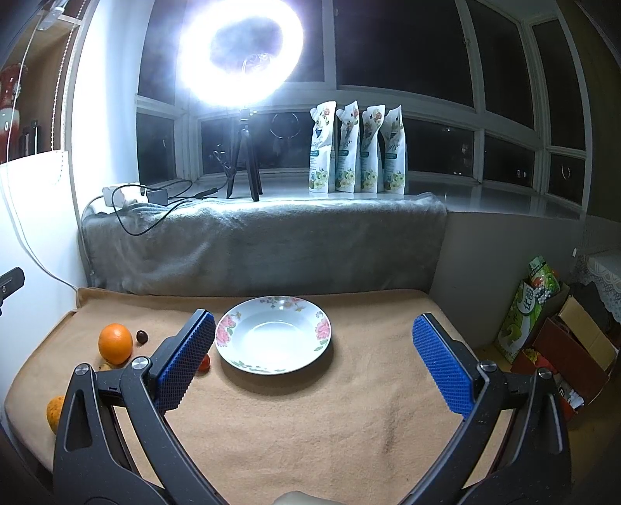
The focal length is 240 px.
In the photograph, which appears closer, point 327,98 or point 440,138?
point 327,98

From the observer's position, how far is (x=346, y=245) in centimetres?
42.1

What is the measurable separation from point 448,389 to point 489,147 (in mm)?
1542

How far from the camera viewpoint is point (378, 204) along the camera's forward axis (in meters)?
0.407

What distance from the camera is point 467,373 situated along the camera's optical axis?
6.1 centimetres

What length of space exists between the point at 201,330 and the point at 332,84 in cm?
117.3

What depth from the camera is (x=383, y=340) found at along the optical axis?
0.348 m

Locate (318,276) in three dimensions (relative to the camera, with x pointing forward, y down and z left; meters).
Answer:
(0.441, 0.057, -0.012)

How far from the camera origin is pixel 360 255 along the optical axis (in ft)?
1.409

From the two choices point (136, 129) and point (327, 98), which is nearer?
point (136, 129)

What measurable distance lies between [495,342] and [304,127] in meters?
1.210

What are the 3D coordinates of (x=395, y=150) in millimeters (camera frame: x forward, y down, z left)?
(531, -233, -205)

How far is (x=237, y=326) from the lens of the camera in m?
0.367

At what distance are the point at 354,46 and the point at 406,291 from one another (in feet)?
3.819

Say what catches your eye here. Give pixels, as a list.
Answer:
- small red fruit [205,363]

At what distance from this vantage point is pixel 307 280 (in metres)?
0.442

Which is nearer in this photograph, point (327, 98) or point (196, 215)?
point (196, 215)

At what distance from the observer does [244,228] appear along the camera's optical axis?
0.396 metres
